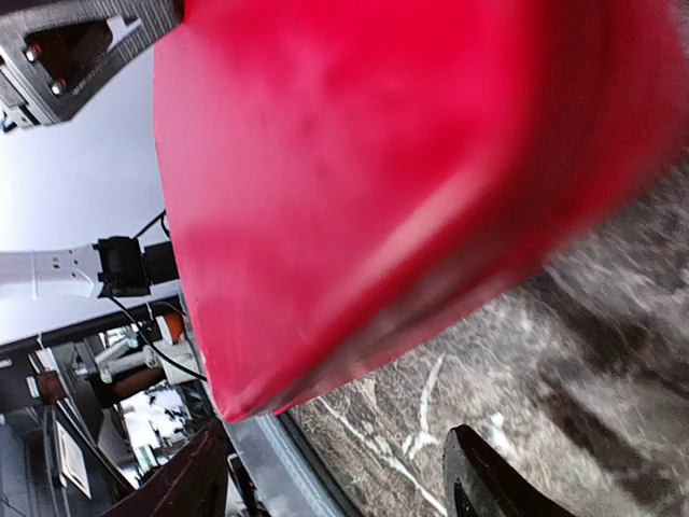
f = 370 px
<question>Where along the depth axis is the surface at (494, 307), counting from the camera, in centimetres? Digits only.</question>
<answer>10.3</answer>
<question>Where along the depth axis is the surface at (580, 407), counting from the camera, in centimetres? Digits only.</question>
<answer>8.1</answer>
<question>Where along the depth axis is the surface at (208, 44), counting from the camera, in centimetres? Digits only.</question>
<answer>9.0</answer>
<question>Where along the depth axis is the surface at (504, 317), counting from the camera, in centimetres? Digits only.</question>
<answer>10.1</answer>
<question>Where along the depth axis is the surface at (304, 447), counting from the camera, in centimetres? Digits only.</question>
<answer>30.0</answer>
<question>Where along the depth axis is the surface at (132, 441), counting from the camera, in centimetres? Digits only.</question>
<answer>299.5</answer>
